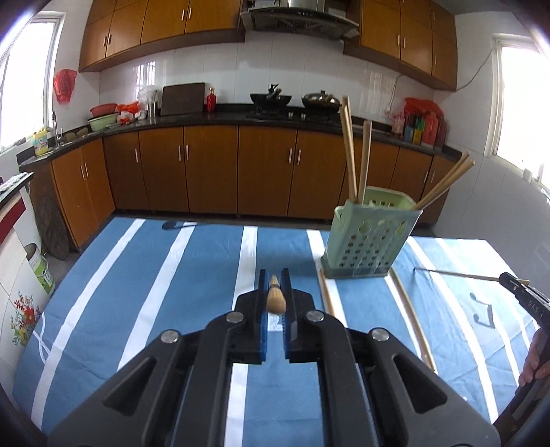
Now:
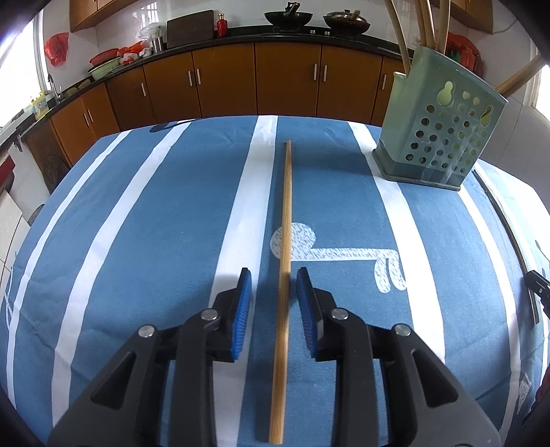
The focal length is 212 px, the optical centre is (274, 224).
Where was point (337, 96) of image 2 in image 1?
[309, 177]
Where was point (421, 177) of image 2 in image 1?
[353, 274]
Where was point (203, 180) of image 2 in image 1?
[212, 281]
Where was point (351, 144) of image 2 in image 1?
[306, 253]
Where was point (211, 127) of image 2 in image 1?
[211, 235]
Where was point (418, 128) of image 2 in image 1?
[346, 248]
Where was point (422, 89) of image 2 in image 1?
[348, 227]
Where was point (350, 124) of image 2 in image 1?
[308, 233]
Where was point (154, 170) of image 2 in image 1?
[175, 267]
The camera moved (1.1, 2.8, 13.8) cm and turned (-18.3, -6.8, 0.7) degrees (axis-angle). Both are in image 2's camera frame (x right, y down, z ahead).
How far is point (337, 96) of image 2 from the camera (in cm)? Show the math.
In image 1: (309, 177)
Lens distortion: too large to triangulate
Estimated depth ≈ 108.9 cm
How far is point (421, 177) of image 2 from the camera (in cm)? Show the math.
In image 1: (353, 274)
Lens distortion: too large to triangulate
Estimated depth ≈ 18.9 cm
